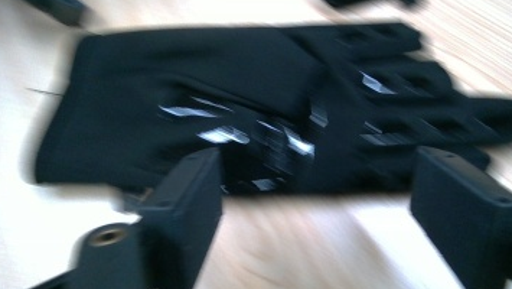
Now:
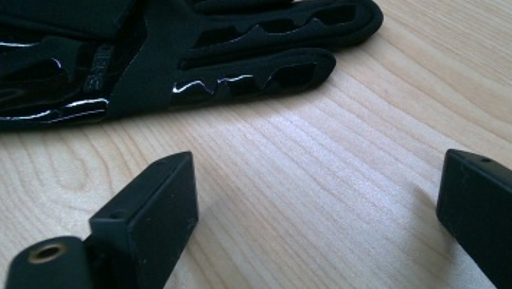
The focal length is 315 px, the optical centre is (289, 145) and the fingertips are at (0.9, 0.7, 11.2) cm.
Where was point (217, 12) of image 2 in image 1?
[383, 101]
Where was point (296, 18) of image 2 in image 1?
[456, 115]
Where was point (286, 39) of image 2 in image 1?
[448, 136]
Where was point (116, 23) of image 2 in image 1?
[292, 101]
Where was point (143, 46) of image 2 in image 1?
[323, 130]
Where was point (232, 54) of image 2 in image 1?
[401, 145]
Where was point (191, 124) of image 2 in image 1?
[355, 206]
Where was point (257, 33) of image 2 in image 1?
[422, 128]
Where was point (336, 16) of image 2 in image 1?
[494, 117]
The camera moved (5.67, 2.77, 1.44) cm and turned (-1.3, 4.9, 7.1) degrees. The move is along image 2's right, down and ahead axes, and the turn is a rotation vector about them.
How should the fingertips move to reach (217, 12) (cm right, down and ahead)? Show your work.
Same point in image 1: (383, 101)
Lens distortion: small
With the camera's turn undone = (383, 101) rotated by (1.3, -4.9, -7.1) degrees = (348, 85)
Disparity in x = 348 - 217 = 131 px
Pixels from centre = 348 - 289 = 59 px
Depth = (focal length × move right - pixels from centre × move ahead) / disparity = (315 × 5.67 - 59 × 1.44) / 131 = (1786.05 - 84.96) / 131 = 1701.09 / 131 = 13.0 cm
Right of the camera = (x - centre x) × depth / focal length = (217 - 289) × 13.0 / 315 = -3.0 cm
Down from the camera = (y - centre y) × depth / focal length = (12 - 145) × 13.0 / 315 = -5.5 cm
From the fingertips = (right, down, depth) - fingertips = (-3.0, -5.5, 13.0) - (0.9, 0.7, 11.2) = (-3.9, -6.2, 1.8) cm
Between the fingers? no
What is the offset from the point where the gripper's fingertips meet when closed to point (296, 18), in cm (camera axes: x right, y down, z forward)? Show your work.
Same point in image 1: (456, 115)
Lens distortion: small
With the camera's turn undone = (456, 115) rotated by (1.3, -4.9, -7.1) degrees = (418, 91)
Disparity in x = 418 - 296 = 122 px
Pixels from centre = 418 - 289 = 129 px
Depth = (focal length × move right - pixels from centre × move ahead) / disparity = (315 × 5.67 - 129 × 1.44) / 122 = (1786.05 - 185.76) / 122 = 1600.29 / 122 = 13.1 cm
Right of the camera = (x - centre x) × depth / focal length = (296 - 289) × 13.1 / 315 = 0.3 cm
Down from the camera = (y - centre y) × depth / focal length = (18 - 145) × 13.1 / 315 = -5.3 cm
From the fingertips = (right, down, depth) - fingertips = (0.3, -5.3, 13.1) - (0.9, 0.7, 11.2) = (-0.6, -6.0, 1.9) cm
Between the fingers? no
